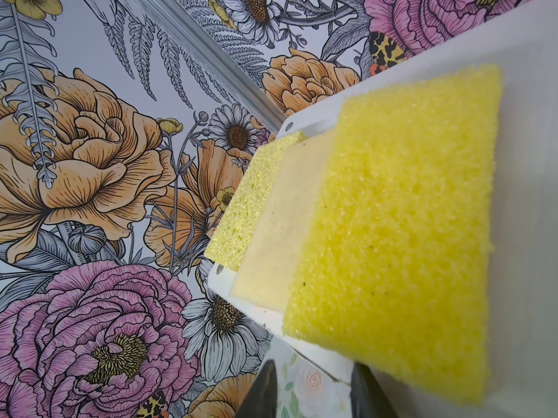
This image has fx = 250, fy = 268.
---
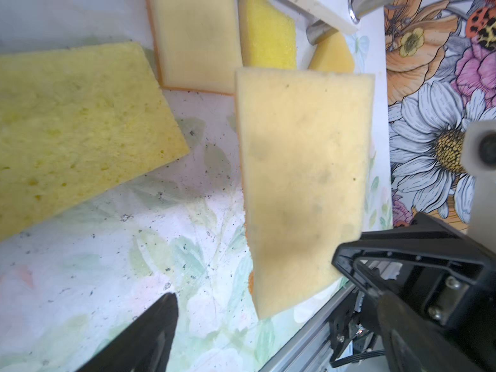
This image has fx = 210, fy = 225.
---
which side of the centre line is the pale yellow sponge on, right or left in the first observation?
right
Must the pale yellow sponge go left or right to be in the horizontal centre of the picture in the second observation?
right
